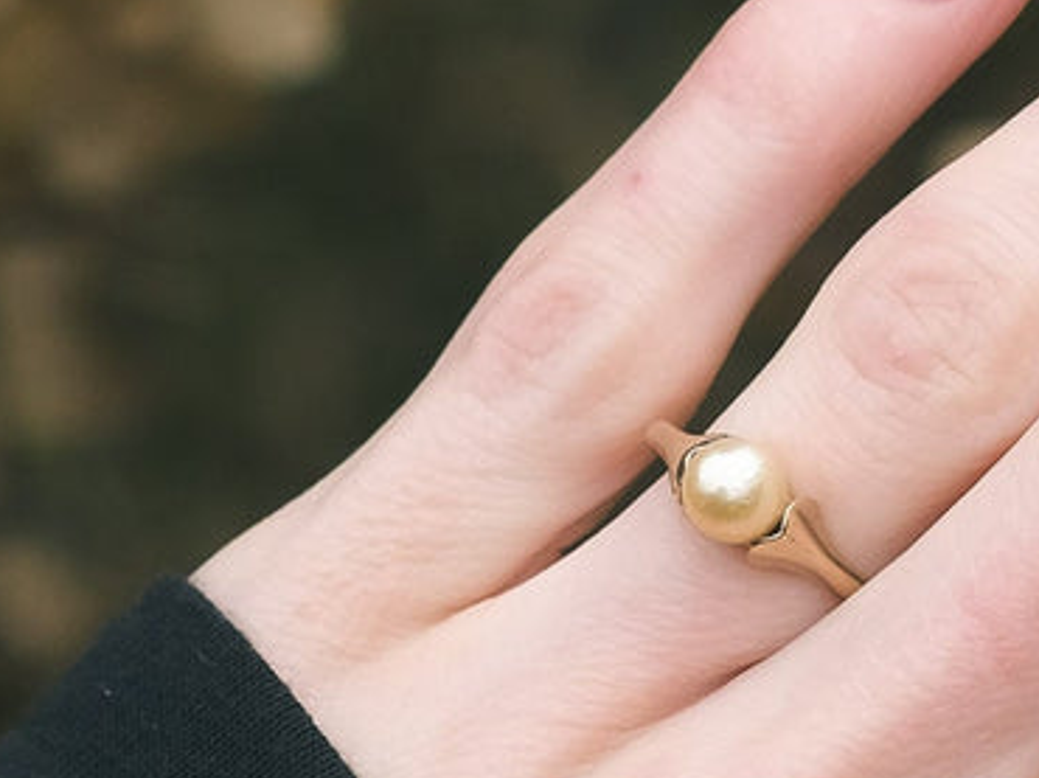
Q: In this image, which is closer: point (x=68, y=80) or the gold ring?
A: The gold ring
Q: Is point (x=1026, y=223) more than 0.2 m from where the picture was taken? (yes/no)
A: Yes
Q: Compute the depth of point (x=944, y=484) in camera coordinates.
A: ~0.327 m
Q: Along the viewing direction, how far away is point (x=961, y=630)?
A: ~0.314 m
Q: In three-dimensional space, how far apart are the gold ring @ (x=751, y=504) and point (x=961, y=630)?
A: ~0.018 m
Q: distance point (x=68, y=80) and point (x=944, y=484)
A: ~0.097 m
